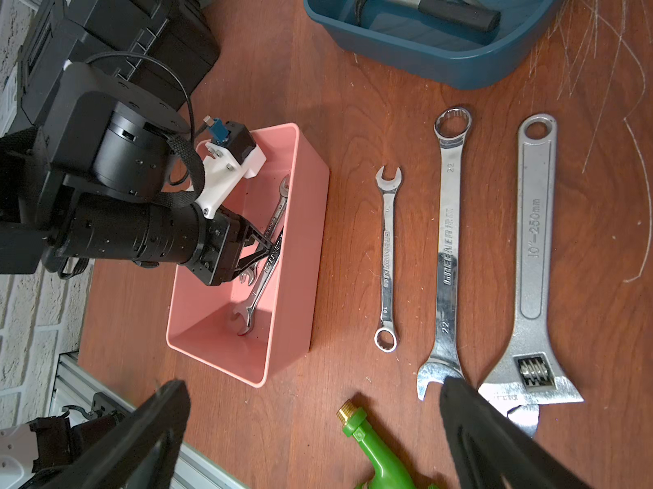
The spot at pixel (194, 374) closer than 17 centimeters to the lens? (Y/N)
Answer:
N
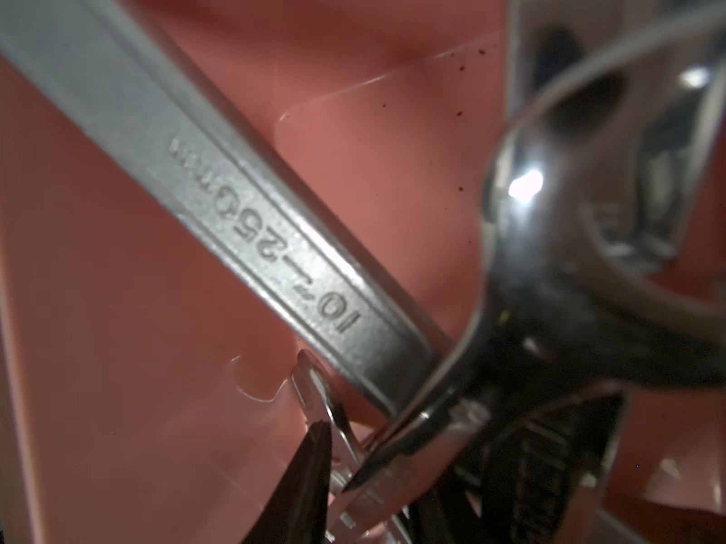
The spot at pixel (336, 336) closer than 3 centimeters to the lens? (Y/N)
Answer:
N
